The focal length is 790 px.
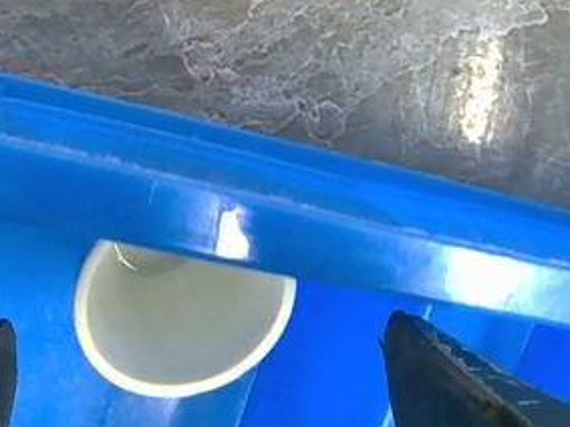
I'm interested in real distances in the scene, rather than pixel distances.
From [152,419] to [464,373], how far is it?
0.119 meters

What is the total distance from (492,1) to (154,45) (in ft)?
0.288

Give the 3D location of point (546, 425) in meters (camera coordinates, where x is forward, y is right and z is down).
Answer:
(0.095, 0.030, 0.025)

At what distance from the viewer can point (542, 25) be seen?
21.5 centimetres

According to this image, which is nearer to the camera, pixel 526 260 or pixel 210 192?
pixel 210 192

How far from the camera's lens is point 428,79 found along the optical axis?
8.20 inches

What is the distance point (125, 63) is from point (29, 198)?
0.295ft

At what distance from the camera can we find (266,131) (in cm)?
19.8

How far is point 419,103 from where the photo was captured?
21.0 centimetres

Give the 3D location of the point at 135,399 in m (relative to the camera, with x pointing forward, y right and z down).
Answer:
(0.205, -0.040, 0.049)

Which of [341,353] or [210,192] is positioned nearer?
[210,192]

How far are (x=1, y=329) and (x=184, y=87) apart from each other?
0.075m

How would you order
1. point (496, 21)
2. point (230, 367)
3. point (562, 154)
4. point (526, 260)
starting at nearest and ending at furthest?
point (526, 260) < point (230, 367) < point (496, 21) < point (562, 154)

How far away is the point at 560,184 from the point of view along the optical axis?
9.20 inches

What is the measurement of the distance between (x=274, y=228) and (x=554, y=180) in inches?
5.71

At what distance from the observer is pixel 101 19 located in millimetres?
176

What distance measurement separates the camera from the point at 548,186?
232 mm

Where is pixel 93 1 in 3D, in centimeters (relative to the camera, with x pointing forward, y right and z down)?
(17.4, -4.3, -4.7)

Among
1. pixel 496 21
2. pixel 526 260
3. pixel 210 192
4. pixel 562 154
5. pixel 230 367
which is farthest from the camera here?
pixel 562 154

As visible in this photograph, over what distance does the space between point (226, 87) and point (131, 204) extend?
0.307 feet

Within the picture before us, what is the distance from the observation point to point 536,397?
4.20 inches

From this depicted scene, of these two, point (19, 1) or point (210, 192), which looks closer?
point (210, 192)

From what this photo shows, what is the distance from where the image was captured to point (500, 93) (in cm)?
21.7
